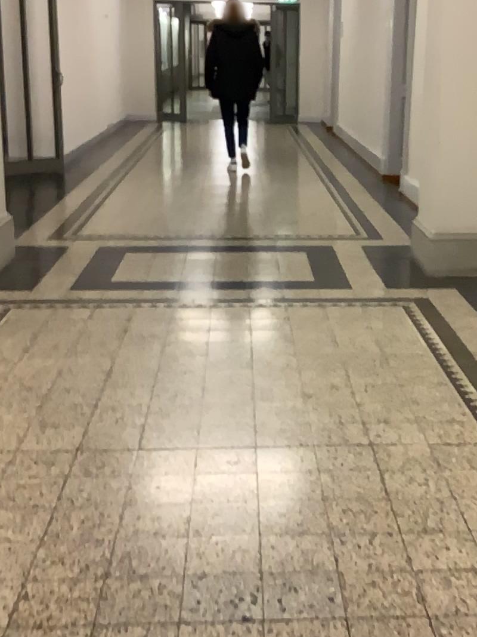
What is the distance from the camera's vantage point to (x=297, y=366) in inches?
161

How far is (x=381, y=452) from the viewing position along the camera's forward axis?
325 centimetres

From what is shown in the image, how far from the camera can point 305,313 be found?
4.84 metres

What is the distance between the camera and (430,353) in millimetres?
4224

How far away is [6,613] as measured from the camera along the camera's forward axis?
2372 millimetres

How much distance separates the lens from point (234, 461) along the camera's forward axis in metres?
3.18

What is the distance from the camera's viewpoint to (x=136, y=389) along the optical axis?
3821 mm

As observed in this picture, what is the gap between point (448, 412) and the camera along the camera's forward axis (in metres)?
3.58

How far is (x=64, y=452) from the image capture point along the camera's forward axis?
10.6ft

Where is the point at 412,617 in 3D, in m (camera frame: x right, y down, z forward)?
(0.42, 0.72, 2.32)

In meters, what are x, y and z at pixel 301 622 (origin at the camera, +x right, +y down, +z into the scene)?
(0.15, 0.72, 2.31)
